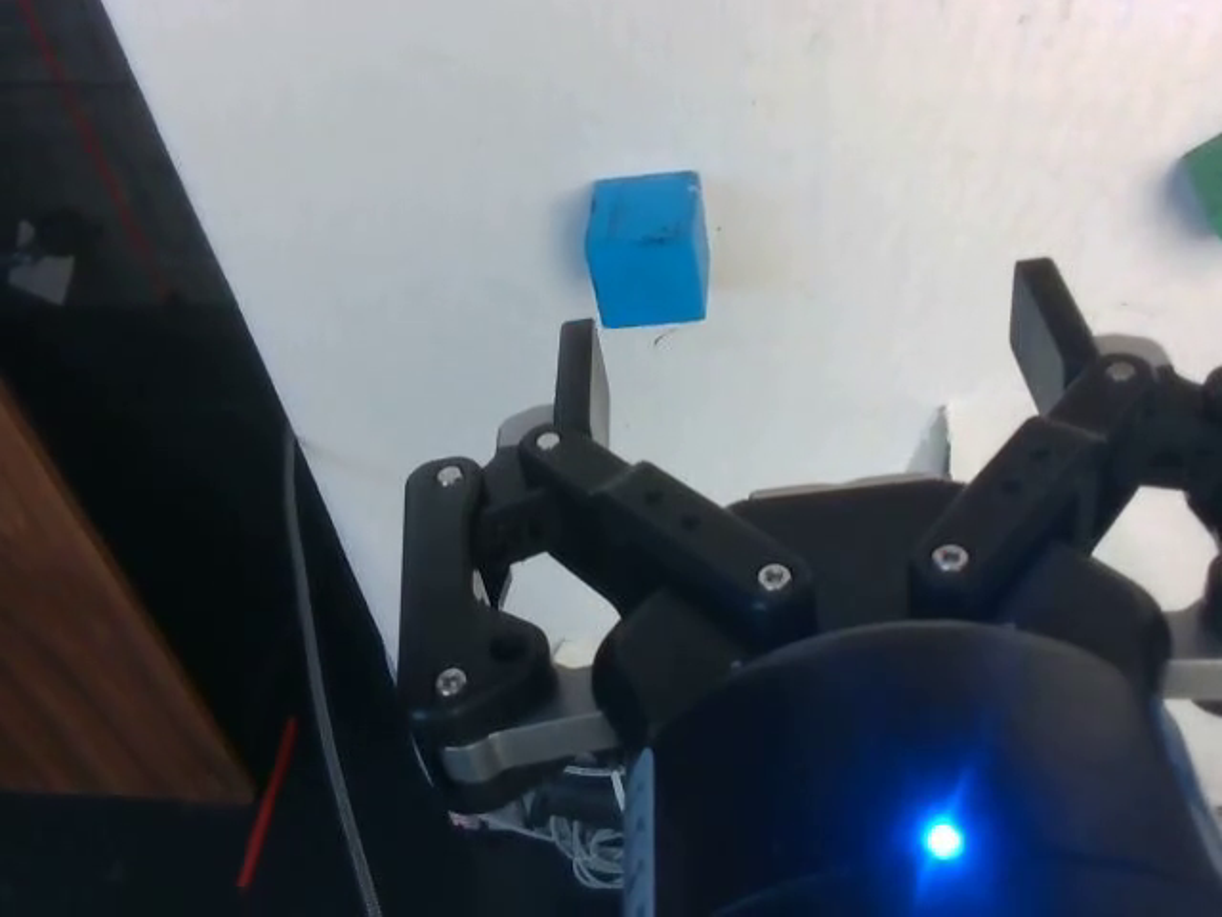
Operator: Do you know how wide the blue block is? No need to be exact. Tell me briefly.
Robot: I'd estimate 5cm.
